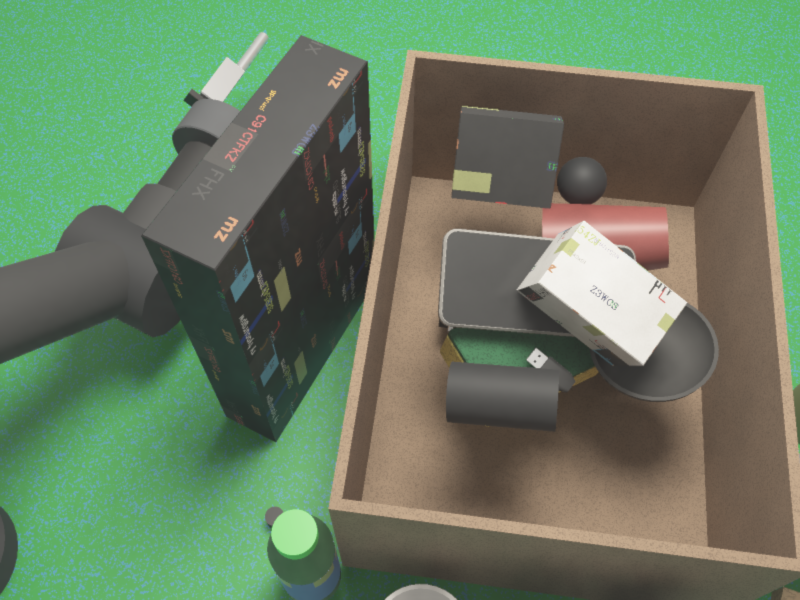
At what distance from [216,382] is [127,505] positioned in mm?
139

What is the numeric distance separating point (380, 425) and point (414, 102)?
0.293 m

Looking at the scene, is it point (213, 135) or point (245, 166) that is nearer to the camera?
point (245, 166)

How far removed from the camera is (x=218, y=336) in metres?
0.584

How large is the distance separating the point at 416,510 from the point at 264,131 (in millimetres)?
257

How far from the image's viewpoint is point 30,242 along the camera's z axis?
842 millimetres

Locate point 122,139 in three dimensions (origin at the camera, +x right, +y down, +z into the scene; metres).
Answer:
(-0.292, -0.169, 0.905)

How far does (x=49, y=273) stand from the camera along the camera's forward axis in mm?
611

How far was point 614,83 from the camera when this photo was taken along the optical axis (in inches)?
28.75

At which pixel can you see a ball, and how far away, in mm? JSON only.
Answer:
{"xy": [582, 181], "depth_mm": 729}

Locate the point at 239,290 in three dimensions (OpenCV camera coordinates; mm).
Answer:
(-100, -6, 534)

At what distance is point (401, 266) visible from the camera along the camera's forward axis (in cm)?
82.8

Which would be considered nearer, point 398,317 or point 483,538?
point 483,538

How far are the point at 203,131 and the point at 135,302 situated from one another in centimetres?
17.0

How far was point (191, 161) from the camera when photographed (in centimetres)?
74.8

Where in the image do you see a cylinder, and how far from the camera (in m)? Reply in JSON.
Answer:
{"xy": [502, 396], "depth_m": 0.592}

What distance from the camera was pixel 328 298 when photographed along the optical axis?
2.321 ft

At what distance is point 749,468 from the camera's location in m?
0.629

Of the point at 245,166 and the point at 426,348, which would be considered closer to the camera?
the point at 245,166
